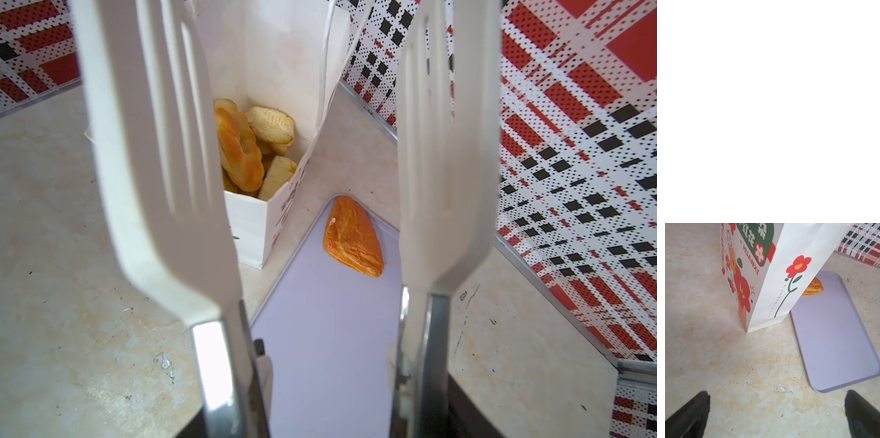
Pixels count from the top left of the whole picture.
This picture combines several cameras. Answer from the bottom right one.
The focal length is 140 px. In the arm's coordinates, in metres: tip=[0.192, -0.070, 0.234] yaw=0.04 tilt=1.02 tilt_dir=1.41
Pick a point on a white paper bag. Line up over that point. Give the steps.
White paper bag: pixel (769, 282)
Going straight down, the gripper lands at: (741, 404)
Error right in the image ≈ 0.006 m
Error up in the image ≈ 0.142 m
Image right, in the arm's axes = (cos(yaw), sin(yaw)) = (cos(0.04), sin(0.04)) = (0.999, 0.040)
Image up, in the arm's axes = (-sin(yaw), cos(yaw)) = (-0.040, 0.999)
Move = error right · image right + error up · image up = 0.006 · (0.999, 0.040) + 0.142 · (-0.040, 0.999) = (0.000, 0.142) m
Goal = tip + move = (0.192, -0.070) + (0.000, 0.142) = (0.192, 0.072) m
Distance to move = √(0.000² + 0.142²) = 0.142 m
Lined up before the move (within 0.02 m)? 0.142 ≥ 0.02, so no
